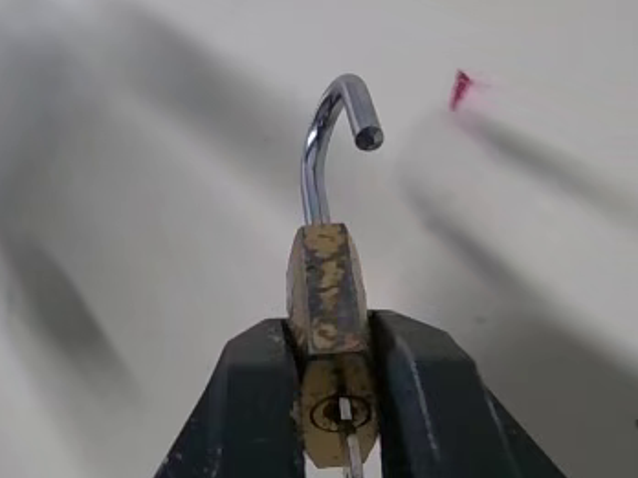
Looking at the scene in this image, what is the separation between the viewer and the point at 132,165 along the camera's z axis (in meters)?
0.19

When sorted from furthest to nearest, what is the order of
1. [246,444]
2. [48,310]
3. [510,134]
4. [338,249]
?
1. [48,310]
2. [510,134]
3. [338,249]
4. [246,444]

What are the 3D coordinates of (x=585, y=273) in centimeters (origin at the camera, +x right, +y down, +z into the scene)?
(4.0, 0.5, 11.3)

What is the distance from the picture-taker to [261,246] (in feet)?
0.51

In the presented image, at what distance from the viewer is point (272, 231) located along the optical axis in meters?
0.15

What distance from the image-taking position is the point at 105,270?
188 mm

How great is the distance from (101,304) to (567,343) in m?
0.12

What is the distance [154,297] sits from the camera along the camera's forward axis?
17.2 centimetres

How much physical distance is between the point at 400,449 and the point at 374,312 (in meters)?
0.03

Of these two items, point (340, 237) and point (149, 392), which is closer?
point (340, 237)

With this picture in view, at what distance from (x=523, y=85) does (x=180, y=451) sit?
0.290 ft

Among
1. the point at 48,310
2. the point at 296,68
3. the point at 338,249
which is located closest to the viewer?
the point at 338,249

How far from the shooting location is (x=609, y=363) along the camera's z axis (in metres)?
0.11

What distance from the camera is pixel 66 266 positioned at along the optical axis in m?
0.20

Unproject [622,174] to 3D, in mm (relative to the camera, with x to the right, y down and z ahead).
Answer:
(46, -10, 113)

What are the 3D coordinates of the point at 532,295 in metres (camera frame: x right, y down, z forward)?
(0.034, 0.009, 0.117)

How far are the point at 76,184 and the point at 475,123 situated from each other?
124mm

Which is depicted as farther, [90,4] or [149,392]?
[90,4]

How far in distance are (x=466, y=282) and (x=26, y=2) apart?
0.20m

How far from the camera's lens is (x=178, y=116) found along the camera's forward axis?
0.599 feet

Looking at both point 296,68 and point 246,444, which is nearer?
point 246,444

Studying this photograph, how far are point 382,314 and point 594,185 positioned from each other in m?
0.04

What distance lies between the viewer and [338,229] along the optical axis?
100mm
